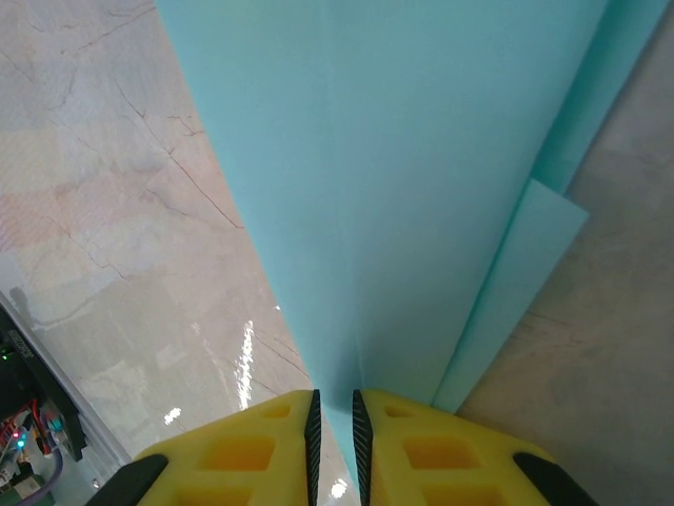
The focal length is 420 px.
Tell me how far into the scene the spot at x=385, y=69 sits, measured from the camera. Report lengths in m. 0.064 m
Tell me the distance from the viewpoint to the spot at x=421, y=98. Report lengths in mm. 62 mm
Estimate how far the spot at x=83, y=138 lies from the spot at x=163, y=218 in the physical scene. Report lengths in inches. 2.1 in
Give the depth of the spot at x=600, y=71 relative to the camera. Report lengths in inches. 1.9 in
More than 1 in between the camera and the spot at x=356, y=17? Yep
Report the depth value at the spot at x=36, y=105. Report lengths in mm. 168 mm
